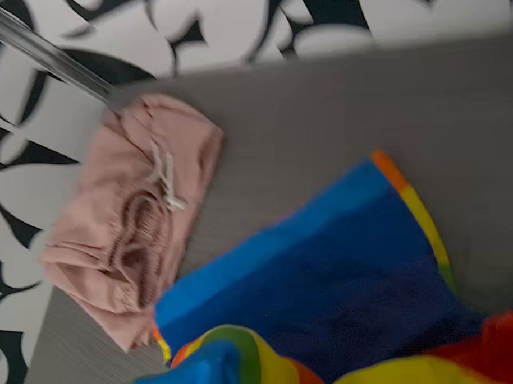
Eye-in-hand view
(1) Poking the pink cloth at (117,246) so it moves away from the image's vertical centre line: right or left side?
Solution: right
(2) I want a half-size crop that excludes the white drawstring at (161,176). Which half do I discard, right or left?
Solution: left
